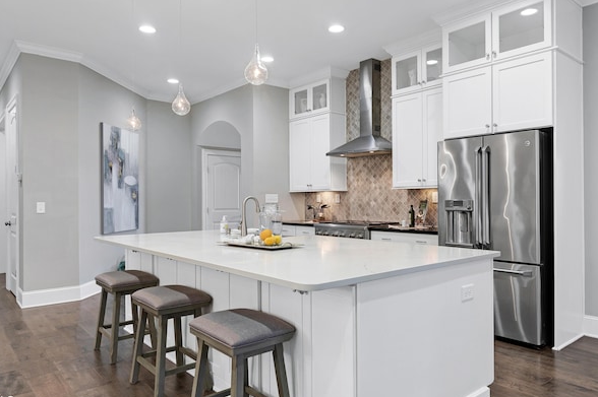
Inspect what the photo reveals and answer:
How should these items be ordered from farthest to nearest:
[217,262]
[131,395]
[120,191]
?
[120,191] → [131,395] → [217,262]

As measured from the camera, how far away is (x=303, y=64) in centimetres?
549

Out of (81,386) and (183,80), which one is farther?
(183,80)

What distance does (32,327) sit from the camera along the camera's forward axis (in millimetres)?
4091

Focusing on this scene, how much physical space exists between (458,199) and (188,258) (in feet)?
8.10

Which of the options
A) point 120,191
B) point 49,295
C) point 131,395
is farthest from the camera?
point 120,191

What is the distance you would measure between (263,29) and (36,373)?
3.52 metres

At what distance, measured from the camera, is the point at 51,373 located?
3.00 meters

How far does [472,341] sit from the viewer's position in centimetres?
235

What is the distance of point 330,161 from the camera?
227 inches

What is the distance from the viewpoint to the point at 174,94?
6959 mm

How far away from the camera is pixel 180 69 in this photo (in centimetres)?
574

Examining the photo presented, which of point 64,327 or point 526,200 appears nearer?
point 526,200

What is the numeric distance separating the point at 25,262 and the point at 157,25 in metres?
2.95

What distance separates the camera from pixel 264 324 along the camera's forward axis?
79.0 inches

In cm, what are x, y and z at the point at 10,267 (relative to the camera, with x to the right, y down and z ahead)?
(-373, 90, 572)

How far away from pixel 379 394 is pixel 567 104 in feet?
9.50

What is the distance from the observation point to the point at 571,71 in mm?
3508

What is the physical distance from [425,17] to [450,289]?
290 centimetres

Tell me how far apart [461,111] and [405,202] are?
157 cm

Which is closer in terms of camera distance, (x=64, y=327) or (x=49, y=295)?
(x=64, y=327)

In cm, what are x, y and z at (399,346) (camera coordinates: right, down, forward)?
(45, 67, 195)

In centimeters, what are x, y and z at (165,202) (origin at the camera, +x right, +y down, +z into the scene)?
(-218, 7, 718)
